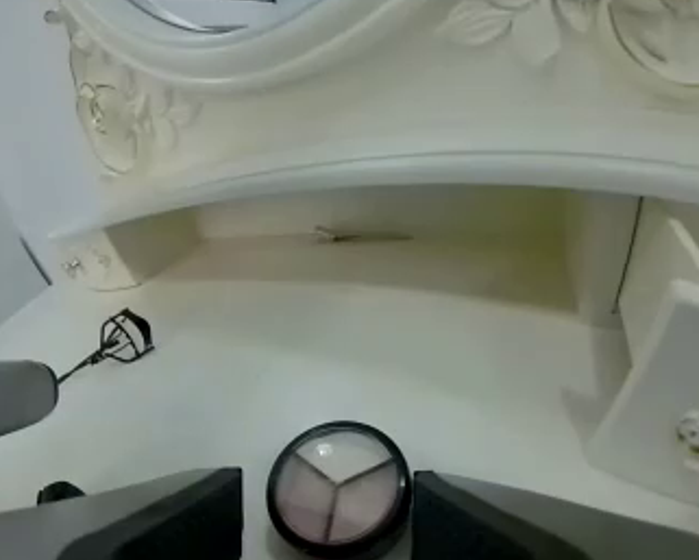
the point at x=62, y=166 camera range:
44.6 cm
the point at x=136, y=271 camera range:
30.9 cm
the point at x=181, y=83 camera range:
26.1 cm
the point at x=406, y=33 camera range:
19.2 cm
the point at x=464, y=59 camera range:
19.0 cm
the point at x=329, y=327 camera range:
19.3 cm
